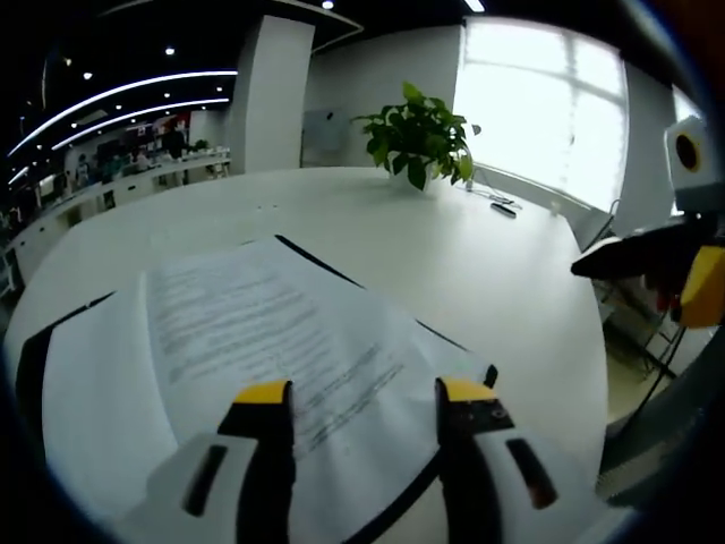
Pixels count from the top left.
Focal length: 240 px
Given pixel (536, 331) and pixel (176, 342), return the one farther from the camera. pixel (536, 331)
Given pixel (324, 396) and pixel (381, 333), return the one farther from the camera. pixel (381, 333)
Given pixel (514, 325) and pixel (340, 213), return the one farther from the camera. pixel (340, 213)
